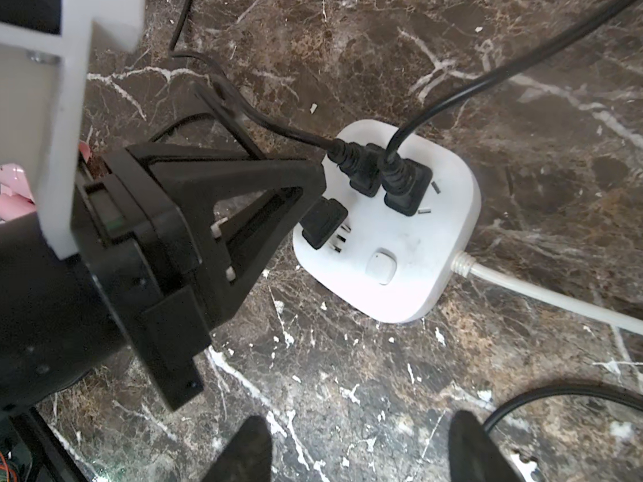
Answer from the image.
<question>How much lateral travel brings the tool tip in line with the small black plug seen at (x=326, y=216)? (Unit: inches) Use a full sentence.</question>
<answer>The left-right offset of the small black plug seen at (x=326, y=216) with respect to the end effector is 0.7 inches to the left.</answer>
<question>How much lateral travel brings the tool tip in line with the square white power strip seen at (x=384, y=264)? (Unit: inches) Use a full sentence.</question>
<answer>The left-right offset of the square white power strip seen at (x=384, y=264) with respect to the end effector is 0.5 inches to the right.</answer>
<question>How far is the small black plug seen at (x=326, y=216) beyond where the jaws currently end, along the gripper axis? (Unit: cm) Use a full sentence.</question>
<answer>Measured along the approach axis, the fingertips are short of the small black plug seen at (x=326, y=216) by 12.9 centimeters.</answer>
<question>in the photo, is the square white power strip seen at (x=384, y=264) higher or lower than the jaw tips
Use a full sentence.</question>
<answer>The square white power strip seen at (x=384, y=264) is higher in the photo.</answer>
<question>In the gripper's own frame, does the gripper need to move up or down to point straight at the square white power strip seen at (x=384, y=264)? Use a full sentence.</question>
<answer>In the gripper's frame, pointing straight at the square white power strip seen at (x=384, y=264) requires the gripper to move down.</answer>
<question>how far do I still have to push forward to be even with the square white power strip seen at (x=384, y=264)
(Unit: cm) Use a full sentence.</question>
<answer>For the fingertips to be even with the square white power strip seen at (x=384, y=264), the arm must advance 11.7 centimeters.</answer>
